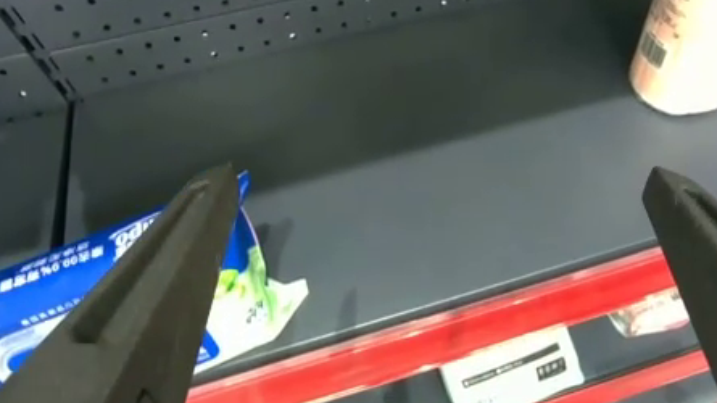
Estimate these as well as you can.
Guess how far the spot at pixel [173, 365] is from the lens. about 8.7 cm
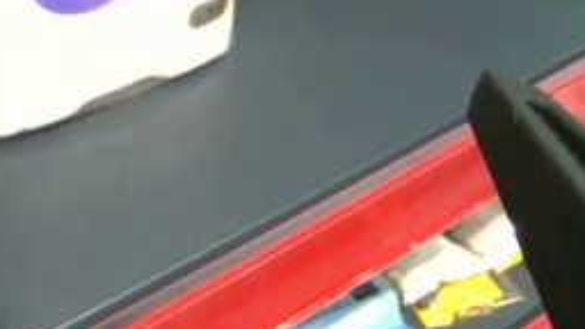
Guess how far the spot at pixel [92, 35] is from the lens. about 32.3 cm
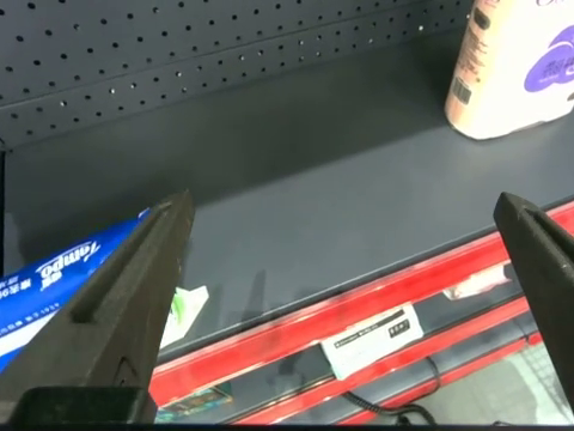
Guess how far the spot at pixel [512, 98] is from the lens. about 37.5 cm
